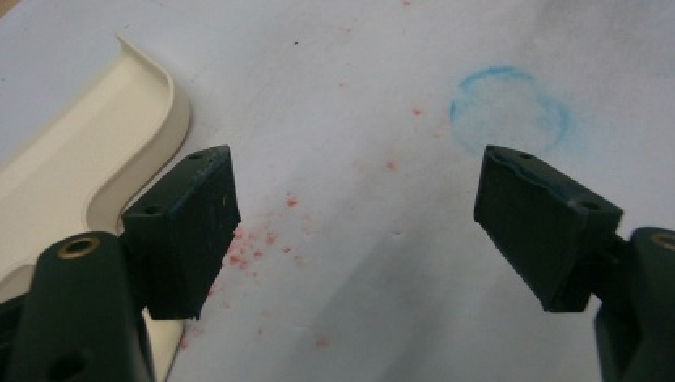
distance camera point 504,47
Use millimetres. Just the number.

163

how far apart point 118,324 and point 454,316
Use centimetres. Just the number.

10.4

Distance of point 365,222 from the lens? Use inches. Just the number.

5.7

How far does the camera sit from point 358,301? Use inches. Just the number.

5.2

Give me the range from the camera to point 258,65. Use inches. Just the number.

7.8

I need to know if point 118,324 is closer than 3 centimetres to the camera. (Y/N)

N

